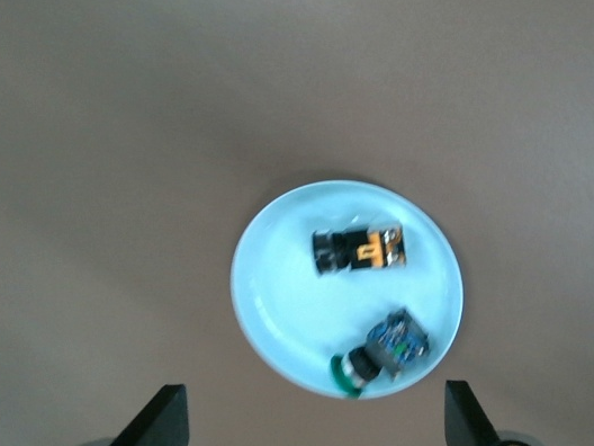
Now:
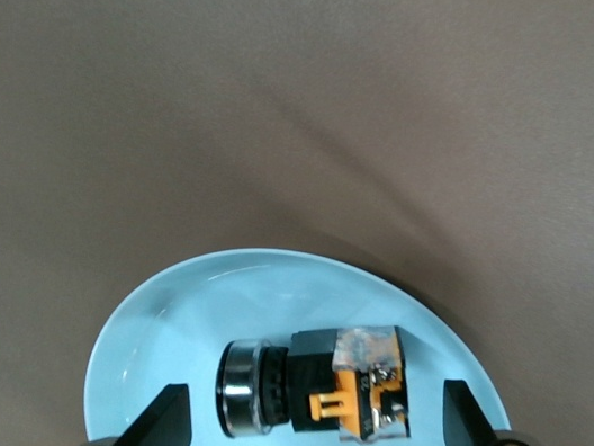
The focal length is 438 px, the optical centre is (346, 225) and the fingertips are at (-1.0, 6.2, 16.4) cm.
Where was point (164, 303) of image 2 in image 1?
[271, 221]
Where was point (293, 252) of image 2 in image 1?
[344, 182]
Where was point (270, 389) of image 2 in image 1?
[338, 249]
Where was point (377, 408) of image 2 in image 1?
[390, 252]
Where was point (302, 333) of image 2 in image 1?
[349, 228]
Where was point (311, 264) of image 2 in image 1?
[354, 188]
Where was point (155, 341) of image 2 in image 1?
[268, 241]
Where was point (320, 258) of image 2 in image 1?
[358, 184]
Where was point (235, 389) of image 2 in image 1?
[322, 250]
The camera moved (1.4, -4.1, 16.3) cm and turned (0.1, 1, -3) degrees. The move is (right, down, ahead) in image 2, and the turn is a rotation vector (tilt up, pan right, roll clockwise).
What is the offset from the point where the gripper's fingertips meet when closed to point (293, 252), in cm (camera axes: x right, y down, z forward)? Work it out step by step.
Same point in image 1: (344, 182)
Lens distortion: small
Corrected for the turn = (344, 182) rotated by (-0.1, -1, 3) degrees = (339, 183)
Disparity in y = 183 − 252 = -69 px
Pixels from centre = 183 − 225 = -42 px
Depth = (focal length × move down − pixels from centre × move ahead) ÷ disparity = (438 × (-4.1) − (-42) × 16.3) ÷ (-69) = (-1795.8 − (-684.6)) ÷ (-69) = -1111.2 ÷ (-69) = 16.1 cm
Right of the camera = (x − centre x) × depth ÷ focal length = (293 − 346) × 16.1 ÷ 438 = -1.9 cm
Down from the camera = (y − centre y) × depth ÷ focal length = (252 − 225) × 16.1 ÷ 438 = 1.0 cm
Offset = (right, down, depth) − fingertips = (-1.9, 1.0, 16.1) − (-1.0, 6.2, 16.4) = (-0.9, -5.2, -0.3) cm
Between the fingers? no
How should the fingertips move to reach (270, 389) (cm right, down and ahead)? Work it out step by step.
Same point in image 1: (338, 249)
Lens distortion: small
Corrected for the turn = (338, 249) rotated by (-0.1, -1, 3) degrees = (329, 249)
Disparity in y = 249 − 389 = -140 px
Pixels from centre = 249 − 225 = 24 px
Depth = (focal length × move down − pixels from centre × move ahead) ÷ disparity = (438 × (-4.1) − 24 × 16.3) ÷ (-140) = (-1795.8 − 391.2) ÷ (-140) = -2187 ÷ (-140) = 15.6 cm
Right of the camera = (x − centre x) × depth ÷ focal length = (270 − 346) × 15.6 ÷ 438 = -2.7 cm
Down from the camera = (y − centre y) × depth ÷ focal length = (389 − 225) × 15.6 ÷ 438 = 5.8 cm
Offset = (right, down, depth) − fingertips = (-2.7, 5.8, 15.6) − (-1.0, 6.2, 16.4) = (-1.7, -0.4, -0.8) cm
Between the fingers? yes
